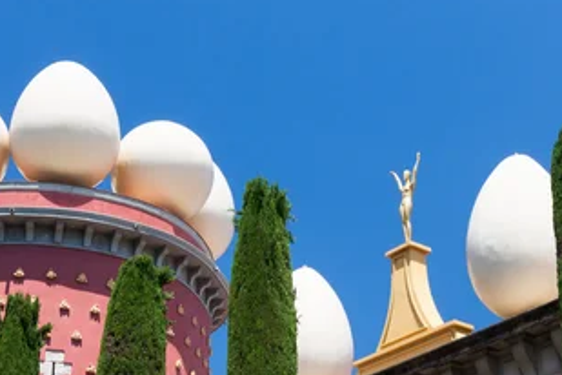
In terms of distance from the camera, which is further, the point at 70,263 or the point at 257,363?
the point at 70,263

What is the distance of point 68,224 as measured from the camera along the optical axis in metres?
27.9

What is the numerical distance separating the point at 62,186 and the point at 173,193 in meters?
2.88

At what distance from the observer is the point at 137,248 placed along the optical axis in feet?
93.9

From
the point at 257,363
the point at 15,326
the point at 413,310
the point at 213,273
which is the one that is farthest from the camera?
the point at 213,273

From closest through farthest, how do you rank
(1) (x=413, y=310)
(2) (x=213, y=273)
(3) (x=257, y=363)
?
(3) (x=257, y=363) → (1) (x=413, y=310) → (2) (x=213, y=273)

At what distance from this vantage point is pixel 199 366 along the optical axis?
29749 millimetres

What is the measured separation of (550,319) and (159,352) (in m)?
5.83

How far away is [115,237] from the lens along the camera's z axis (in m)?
28.2

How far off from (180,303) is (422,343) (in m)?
6.69

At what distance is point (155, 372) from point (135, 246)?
32.6ft

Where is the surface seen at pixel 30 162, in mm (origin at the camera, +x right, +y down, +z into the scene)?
(-5602, -550, 28404)

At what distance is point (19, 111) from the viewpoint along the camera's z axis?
2886cm

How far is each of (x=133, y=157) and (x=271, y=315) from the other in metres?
12.8

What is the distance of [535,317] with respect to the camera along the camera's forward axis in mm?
19090

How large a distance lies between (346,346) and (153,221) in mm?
5302

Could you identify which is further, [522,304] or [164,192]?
[164,192]

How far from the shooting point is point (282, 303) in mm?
17948

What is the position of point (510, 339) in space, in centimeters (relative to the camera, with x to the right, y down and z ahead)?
(348, 231, 1950)

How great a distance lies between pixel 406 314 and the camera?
25.6 m

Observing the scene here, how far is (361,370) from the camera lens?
1039 inches

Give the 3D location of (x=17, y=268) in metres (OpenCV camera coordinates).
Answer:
(-5.72, 1.75, 27.50)

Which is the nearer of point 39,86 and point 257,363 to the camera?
point 257,363
